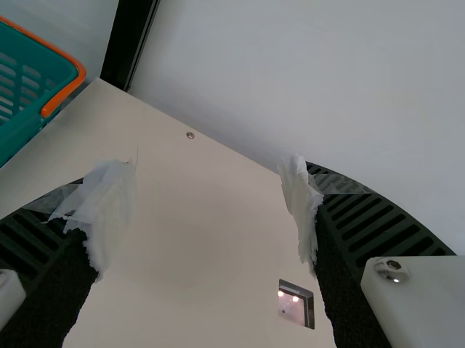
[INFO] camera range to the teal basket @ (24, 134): 29 centimetres.
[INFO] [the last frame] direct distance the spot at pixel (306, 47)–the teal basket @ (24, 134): 39 centimetres.
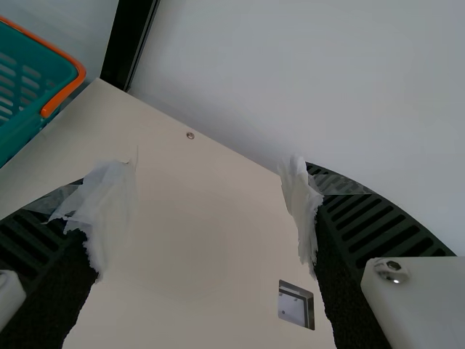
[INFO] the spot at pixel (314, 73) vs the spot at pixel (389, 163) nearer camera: The spot at pixel (314, 73).
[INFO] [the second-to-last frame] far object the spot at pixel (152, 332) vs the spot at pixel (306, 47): The spot at pixel (306, 47).
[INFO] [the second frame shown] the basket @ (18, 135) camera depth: 28 centimetres.
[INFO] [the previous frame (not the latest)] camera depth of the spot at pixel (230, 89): 49 centimetres.
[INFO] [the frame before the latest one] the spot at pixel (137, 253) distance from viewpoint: 33 centimetres.
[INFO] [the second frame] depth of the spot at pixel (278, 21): 41 centimetres.
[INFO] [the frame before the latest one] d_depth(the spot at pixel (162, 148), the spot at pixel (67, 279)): 35 centimetres.
